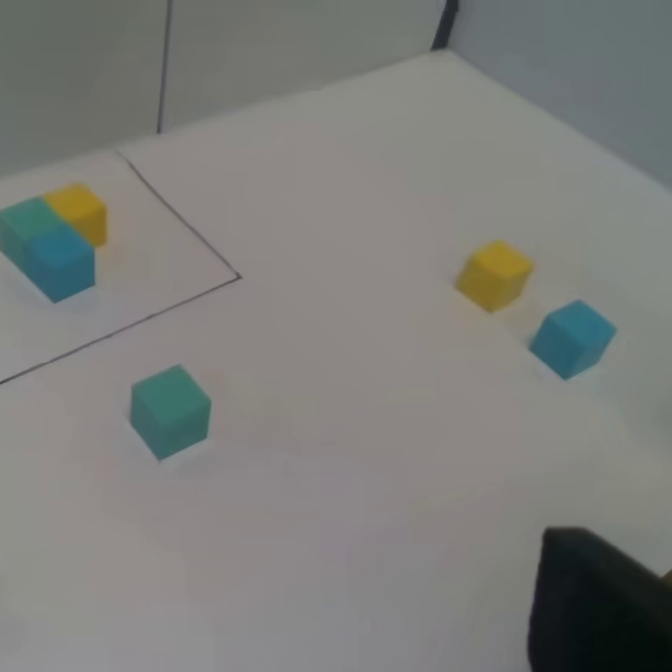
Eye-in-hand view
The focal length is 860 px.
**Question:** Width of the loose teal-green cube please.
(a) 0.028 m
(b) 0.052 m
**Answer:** b

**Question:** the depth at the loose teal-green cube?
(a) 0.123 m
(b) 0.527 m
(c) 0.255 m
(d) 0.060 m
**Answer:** b

